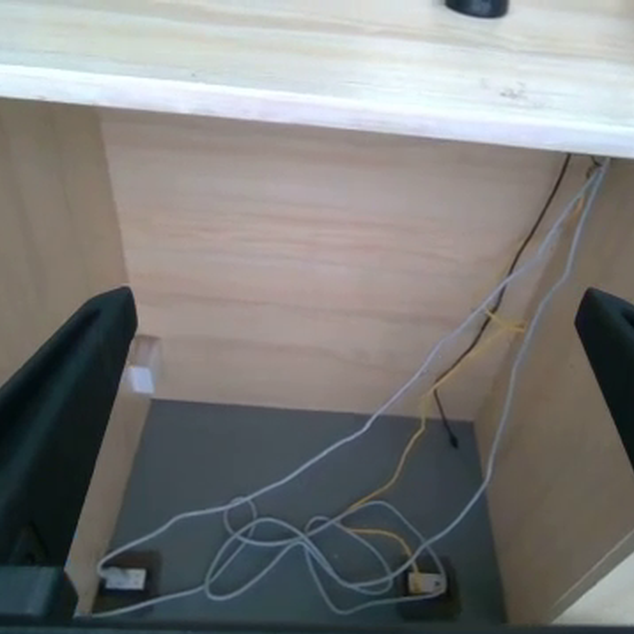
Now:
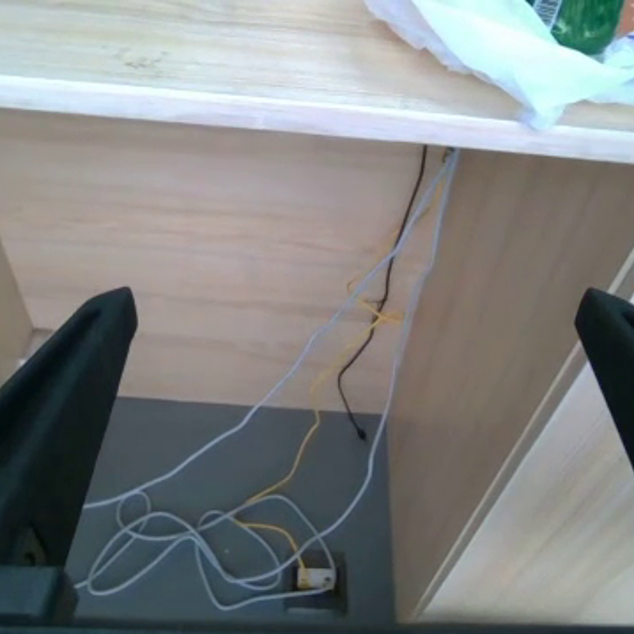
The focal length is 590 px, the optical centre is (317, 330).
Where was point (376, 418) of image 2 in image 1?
[473, 426]
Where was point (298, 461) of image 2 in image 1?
[395, 467]
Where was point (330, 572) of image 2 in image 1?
[439, 577]
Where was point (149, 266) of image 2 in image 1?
[268, 275]
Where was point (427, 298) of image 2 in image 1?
[548, 307]
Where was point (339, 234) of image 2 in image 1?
[464, 245]
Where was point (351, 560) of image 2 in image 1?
[459, 565]
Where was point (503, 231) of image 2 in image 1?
out of view
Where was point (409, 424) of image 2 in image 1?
[523, 430]
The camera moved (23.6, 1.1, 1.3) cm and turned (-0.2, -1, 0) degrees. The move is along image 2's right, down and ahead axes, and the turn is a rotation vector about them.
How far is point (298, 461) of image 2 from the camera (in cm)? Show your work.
In image 1: (395, 467)
Lens distortion: small
Corrected for the turn = (395, 467) rotated by (0.2, 1, 0) degrees = (405, 465)
Parallax in x = 405 - 298 = 107 px
Pixels from centre = 405 - 317 = 88 px
Depth = (focal length * move right - pixels from centre * move ahead) / parallax = (590 * 23.6 - 88 * 1.3) / 107 = (13924 - 114.4) / 107 = 13809.6 / 107 = 129.1 cm
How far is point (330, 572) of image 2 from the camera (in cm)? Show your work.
In image 1: (439, 577)
Lens distortion: small
Corrected for the turn = (439, 577) rotated by (0.2, 1, 0) degrees = (450, 576)
Parallax in x = 450 - 330 = 120 px
Pixels from centre = 450 - 317 = 133 px
Depth = (focal length * move right - pixels from centre * move ahead) / parallax = (590 * 23.6 - 133 * 1.3) / 120 = (13924 - 172.9) / 120 = 13751.1 / 120 = 114.6 cm
